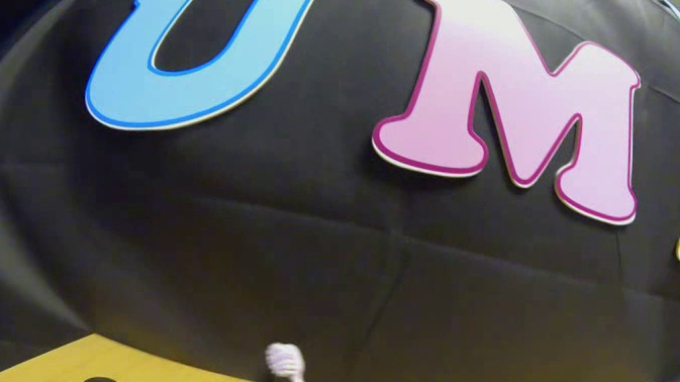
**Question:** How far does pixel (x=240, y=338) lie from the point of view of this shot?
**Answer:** Approx. 0.335 metres

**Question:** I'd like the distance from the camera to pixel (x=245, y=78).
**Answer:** Approx. 0.315 metres

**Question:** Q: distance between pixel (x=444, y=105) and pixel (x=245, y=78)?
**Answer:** Approx. 0.204 metres

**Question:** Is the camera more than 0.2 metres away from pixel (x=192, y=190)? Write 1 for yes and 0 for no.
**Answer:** 1

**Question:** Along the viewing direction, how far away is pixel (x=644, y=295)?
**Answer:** Approx. 0.288 metres

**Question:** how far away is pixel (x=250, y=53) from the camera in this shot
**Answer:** Approx. 0.316 metres

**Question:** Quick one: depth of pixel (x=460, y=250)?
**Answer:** Approx. 0.308 metres

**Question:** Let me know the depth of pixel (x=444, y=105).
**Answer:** Approx. 0.308 metres

